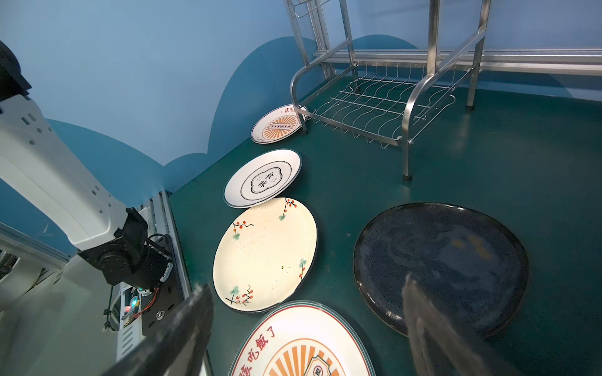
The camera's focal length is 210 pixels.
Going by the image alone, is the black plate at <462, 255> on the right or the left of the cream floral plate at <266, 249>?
right
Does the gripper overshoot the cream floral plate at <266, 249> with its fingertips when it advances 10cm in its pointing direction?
No.
